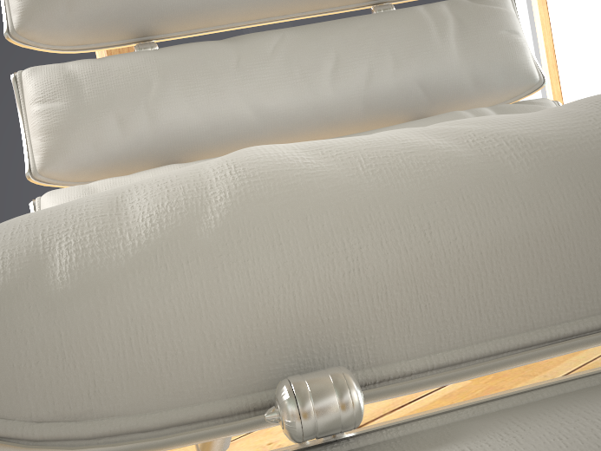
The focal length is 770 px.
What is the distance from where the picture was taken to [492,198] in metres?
0.28

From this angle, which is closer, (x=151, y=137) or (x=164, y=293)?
(x=164, y=293)

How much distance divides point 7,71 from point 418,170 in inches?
67.1

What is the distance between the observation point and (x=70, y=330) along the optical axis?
0.80ft

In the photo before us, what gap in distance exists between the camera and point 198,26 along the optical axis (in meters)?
0.85

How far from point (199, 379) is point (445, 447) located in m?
0.08

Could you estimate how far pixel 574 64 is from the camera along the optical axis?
3.16m

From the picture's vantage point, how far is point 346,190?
0.90 feet

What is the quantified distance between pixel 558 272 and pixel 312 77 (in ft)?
1.76

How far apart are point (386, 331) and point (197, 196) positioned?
80 millimetres

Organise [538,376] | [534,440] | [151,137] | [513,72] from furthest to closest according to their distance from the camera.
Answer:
[538,376], [513,72], [151,137], [534,440]

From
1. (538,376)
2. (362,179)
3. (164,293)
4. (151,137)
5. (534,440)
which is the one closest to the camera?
(534,440)

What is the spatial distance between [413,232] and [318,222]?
0.03m

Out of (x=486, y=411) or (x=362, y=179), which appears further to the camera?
(x=362, y=179)

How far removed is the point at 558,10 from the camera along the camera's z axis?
307cm

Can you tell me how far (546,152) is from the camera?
0.96ft

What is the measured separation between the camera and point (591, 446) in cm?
22

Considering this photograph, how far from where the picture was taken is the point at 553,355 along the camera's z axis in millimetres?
276

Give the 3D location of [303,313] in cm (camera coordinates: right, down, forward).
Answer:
(0, 3, 26)

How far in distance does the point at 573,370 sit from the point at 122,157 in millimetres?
728

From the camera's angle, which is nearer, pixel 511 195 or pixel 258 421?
pixel 258 421

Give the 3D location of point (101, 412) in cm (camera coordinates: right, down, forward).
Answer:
(-6, 6, 25)

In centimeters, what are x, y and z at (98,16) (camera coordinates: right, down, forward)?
(-21, -22, 79)
